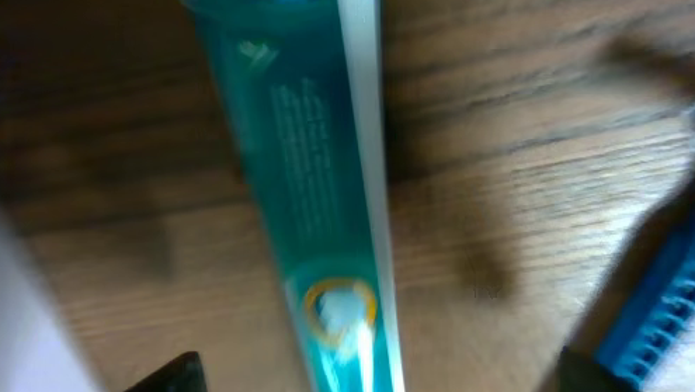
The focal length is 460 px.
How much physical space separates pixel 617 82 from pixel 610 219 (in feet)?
0.10

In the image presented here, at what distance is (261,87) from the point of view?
8.2cm

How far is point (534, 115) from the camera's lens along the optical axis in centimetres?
9.0

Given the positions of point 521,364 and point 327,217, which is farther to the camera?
point 521,364

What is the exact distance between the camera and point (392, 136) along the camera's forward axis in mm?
95

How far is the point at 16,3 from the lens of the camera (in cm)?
9.6

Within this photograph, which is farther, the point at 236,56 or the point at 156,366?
the point at 156,366

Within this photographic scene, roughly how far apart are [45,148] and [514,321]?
118 mm

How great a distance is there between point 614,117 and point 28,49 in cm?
12.1

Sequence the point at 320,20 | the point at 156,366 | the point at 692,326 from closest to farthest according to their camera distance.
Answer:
the point at 320,20
the point at 692,326
the point at 156,366

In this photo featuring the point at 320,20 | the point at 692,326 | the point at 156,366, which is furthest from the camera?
the point at 156,366

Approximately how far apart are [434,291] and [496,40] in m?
0.06

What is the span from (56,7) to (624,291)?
13.7cm

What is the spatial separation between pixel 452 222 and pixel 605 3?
51 millimetres

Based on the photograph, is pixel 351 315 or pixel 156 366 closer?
pixel 351 315

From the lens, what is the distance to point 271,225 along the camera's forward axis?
91 mm

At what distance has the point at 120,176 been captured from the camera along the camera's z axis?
10.8 cm

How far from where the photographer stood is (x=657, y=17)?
8.0 cm

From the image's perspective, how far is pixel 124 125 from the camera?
103 mm

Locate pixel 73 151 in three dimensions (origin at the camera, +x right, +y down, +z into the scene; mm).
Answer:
(-62, -10, 107)

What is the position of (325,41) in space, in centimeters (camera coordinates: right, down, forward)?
(-0.4, -2.6, 7.9)

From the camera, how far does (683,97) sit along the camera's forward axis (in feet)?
0.28

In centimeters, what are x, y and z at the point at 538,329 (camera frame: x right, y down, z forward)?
(4.7, 3.3, 10.9)
